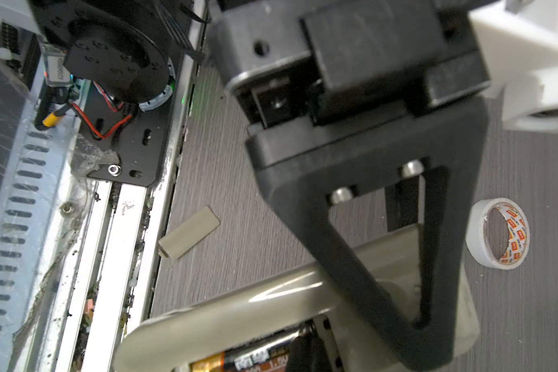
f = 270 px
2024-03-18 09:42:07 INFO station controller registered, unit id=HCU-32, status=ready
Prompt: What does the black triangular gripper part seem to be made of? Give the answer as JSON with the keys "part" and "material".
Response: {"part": "black triangular gripper part", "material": "plastic"}

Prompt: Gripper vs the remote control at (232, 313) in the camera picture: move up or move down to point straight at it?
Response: Up, as the camera sees it.

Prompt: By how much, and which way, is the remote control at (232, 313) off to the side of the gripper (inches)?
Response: Should be 1.0 inches to the left.

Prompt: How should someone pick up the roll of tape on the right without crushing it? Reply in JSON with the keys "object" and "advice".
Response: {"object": "roll of tape", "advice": "Grip it gently by its rim, or put one finger inside the ring and pinch the wall lightly."}

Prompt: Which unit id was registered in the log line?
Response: HCU-32

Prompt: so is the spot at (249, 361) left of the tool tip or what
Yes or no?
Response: Yes.

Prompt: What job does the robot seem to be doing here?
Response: It seems to be handling a beige device with an open battery compartment, perhaps to remove or insert a battery.

